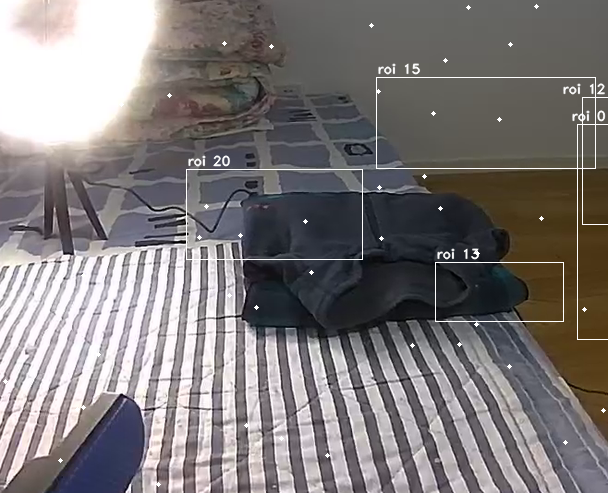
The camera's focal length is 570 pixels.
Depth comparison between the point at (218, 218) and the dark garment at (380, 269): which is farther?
the point at (218, 218)
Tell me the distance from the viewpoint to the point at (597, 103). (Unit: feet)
6.8 feet
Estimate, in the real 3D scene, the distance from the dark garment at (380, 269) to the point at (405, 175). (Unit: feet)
1.7 feet
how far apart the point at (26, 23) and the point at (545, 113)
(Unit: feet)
6.4 feet
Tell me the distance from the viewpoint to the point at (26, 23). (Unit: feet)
2.4 feet
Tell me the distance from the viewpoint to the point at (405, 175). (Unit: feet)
3.8 feet
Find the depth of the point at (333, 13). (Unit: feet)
6.0 feet
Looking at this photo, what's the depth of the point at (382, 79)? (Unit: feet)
6.5 feet
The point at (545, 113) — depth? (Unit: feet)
6.9 feet
